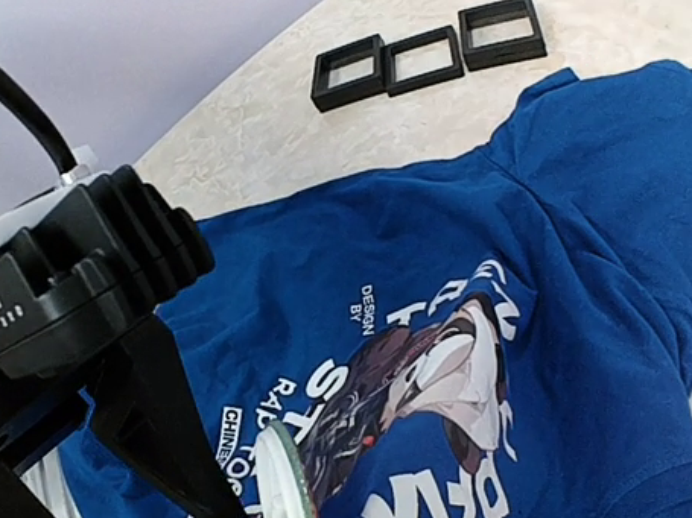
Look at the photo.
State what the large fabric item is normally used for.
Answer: Wearing on the upper body
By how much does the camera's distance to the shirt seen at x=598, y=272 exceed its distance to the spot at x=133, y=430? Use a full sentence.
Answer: Relative to the camera, the shirt seen at x=598, y=272 is deeper than the spot at x=133, y=430 by 9.2 cm.
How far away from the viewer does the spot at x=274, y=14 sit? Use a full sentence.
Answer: From the look of it, the spot at x=274, y=14 is 62.4 cm from the camera.
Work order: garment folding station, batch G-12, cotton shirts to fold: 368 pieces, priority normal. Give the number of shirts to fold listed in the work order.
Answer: The work order lists 368 pieces to fold.
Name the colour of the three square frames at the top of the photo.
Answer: Black
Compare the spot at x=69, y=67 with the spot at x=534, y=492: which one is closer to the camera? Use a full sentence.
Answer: Weighing the spot at x=69, y=67 against the spot at x=534, y=492 for camera distance, the nearer is the spot at x=534, y=492.
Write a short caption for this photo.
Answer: A robot gripper reaches over a crumpled printed garment on a table, with three square frames lying nearby.
